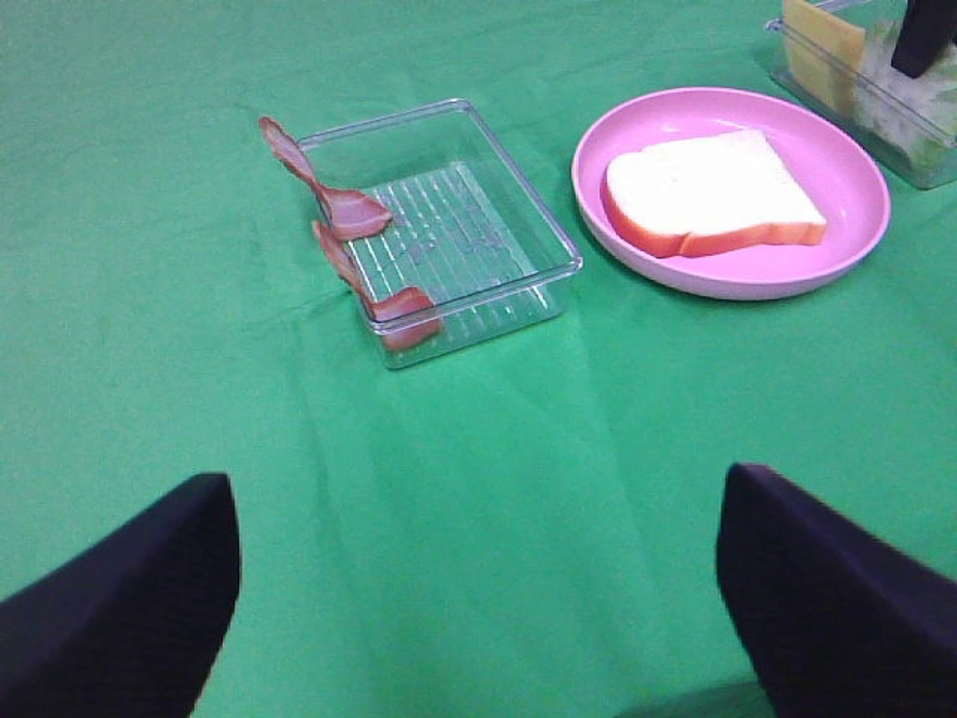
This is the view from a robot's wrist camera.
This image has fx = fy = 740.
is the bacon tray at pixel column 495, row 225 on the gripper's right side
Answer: yes
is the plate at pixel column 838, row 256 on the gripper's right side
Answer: yes
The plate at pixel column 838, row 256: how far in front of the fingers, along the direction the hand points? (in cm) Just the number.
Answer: 36.6
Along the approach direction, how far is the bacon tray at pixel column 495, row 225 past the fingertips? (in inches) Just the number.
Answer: 16.3
